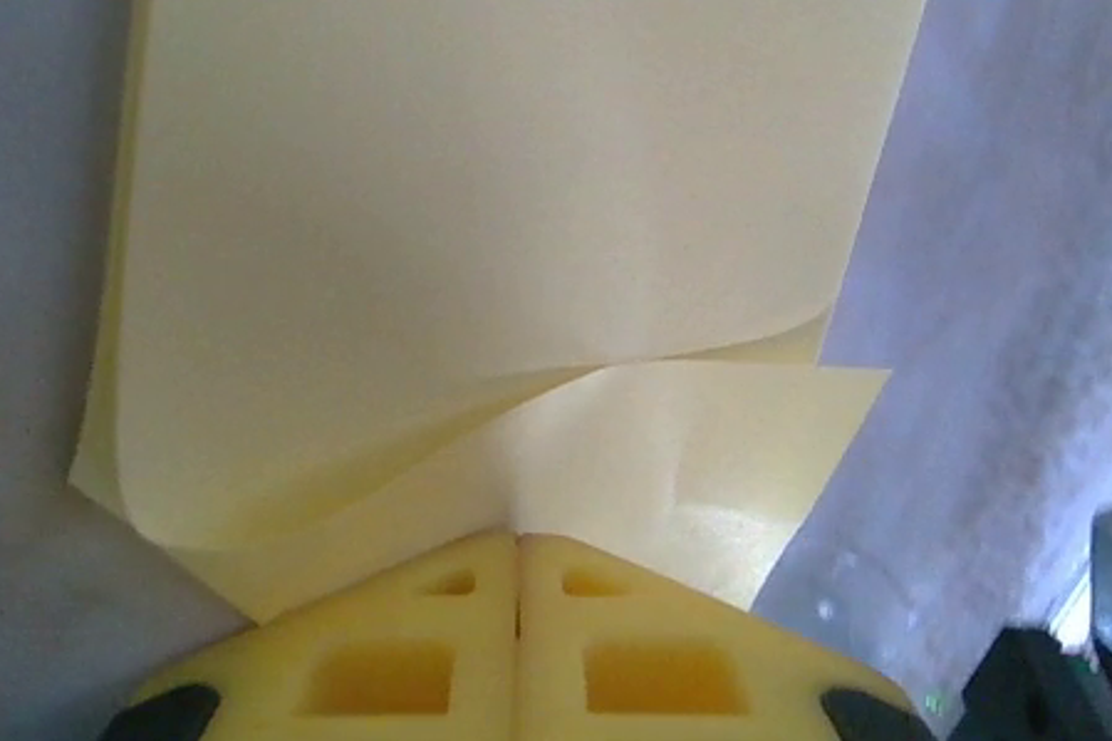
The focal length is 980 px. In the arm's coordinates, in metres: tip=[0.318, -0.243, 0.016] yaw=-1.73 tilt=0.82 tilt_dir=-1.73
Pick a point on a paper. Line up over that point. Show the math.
Paper: at (526, 48)
Where the gripper would land: (500, 572)
Error right in the image ≈ 0.002 m
Error up in the image ≈ 0.052 m
Image right, in the arm's axes = (cos(yaw), sin(yaw)) = (cos(-1.73), sin(-1.73)) = (-0.159, -0.987)
Image up, in the arm's axes = (-sin(yaw), cos(yaw)) = (0.987, -0.159)
Move = error right × image right + error up × image up = 0.002 × (-0.159, -0.987) + 0.052 × (0.987, -0.159) = (0.051, -0.010) m
Goal = tip + move = (0.318, -0.243) + (0.051, -0.010) = (0.369, -0.253) m
Distance to move = √(0.051² + (-0.010)²) = 0.052 m
Lined up before the move (within 0.02 m)? 0.052 ≥ 0.02, so no
